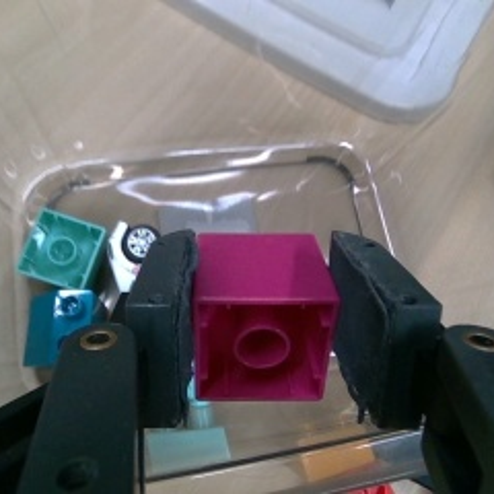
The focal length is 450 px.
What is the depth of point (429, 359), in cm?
7.4
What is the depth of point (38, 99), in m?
0.252
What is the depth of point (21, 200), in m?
0.233
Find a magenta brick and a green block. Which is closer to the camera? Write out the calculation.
Magenta brick: at (270, 353), depth ~ 9.3 cm
Green block: at (62, 254), depth ~ 20.7 cm
Comparison: 9.3 < 20.7
Closer: magenta brick
